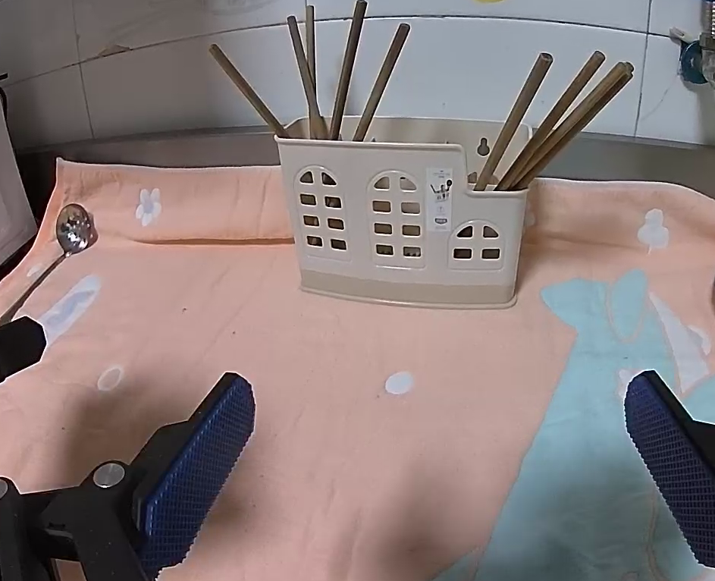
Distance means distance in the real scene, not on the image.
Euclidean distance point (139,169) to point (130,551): 53.7 cm
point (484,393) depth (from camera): 30.9 cm
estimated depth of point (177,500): 7.8 cm
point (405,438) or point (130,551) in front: Point (130,551)
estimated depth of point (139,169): 50.9 cm
